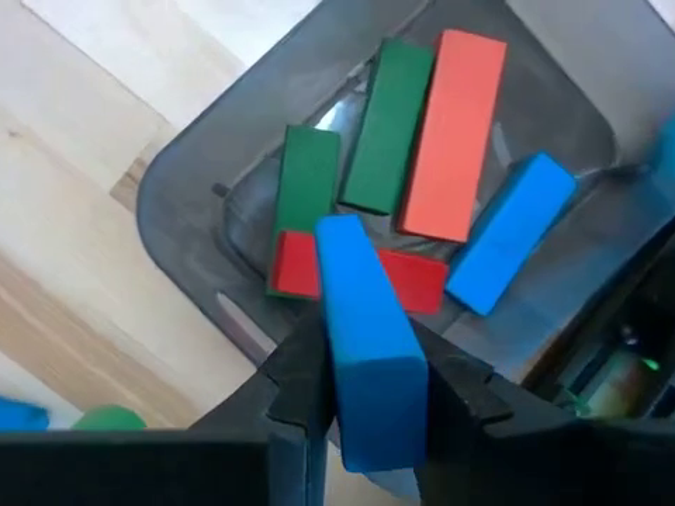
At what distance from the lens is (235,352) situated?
0.708ft

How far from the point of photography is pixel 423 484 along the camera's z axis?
0.089 m

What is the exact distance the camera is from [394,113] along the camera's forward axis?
0.657 ft

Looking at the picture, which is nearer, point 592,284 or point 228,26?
point 228,26

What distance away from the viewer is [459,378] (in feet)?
0.241

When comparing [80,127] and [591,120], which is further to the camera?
[591,120]

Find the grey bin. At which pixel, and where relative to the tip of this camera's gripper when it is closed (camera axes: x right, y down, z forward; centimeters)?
[179, 211], offset (-8.0, -3.9, 10.1)

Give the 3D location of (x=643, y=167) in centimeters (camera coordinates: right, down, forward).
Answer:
(14.4, -4.0, 21.9)

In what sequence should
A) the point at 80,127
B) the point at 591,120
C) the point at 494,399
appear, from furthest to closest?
the point at 591,120 → the point at 80,127 → the point at 494,399

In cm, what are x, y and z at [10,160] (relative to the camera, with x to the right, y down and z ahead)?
(-15.0, -4.2, 20.2)

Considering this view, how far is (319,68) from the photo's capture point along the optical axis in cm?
21.4

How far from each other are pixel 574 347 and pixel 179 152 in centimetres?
20.6

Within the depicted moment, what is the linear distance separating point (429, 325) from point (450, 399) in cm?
15.4

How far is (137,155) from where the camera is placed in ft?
0.681

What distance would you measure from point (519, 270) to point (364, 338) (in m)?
0.168

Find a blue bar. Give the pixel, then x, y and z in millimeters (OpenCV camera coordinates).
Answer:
[362,331], at (4, 14, 85)

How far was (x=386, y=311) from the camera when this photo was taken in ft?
0.298

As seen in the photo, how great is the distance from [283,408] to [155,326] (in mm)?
168

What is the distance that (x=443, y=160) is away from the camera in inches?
7.96
